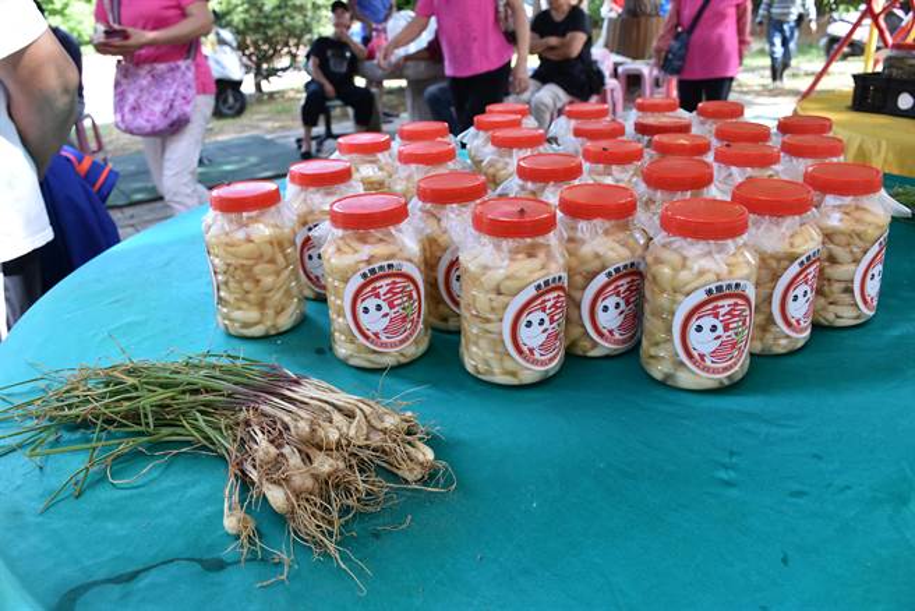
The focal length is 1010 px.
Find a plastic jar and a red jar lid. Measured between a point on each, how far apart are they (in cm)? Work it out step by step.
Plastic jar: at (699, 296), depth ≈ 92.9 cm
Red jar lid: at (705, 219), depth ≈ 92.8 cm
Gap across the image ≈ 7.1 cm
Depth gap = 92.9 - 92.8 = 0.1 cm
Straight-line distance = √(gap across the image² + depth gap²) = √(7.1² + 0.1²) = 7.1 cm
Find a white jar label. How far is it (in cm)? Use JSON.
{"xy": [537, 322], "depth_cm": 95.9}
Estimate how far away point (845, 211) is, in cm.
102.6
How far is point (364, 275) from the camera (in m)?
0.980
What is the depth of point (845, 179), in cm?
101.5
